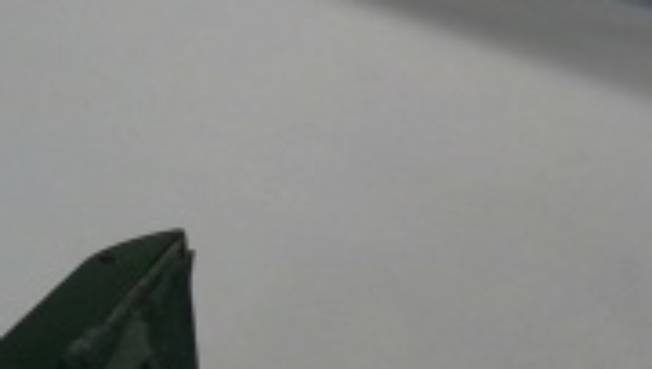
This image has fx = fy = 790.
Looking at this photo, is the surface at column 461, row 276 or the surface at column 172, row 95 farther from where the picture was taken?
That would be the surface at column 172, row 95.
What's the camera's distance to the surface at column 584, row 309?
Roughly 18.4 cm.
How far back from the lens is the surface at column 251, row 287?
Depth: 20.5 cm.
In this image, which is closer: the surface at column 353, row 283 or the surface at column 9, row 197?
It looks like the surface at column 353, row 283 is nearer.
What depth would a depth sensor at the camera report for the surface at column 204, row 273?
21.0 cm or so.
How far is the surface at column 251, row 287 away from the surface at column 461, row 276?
Looks like 5.4 cm.
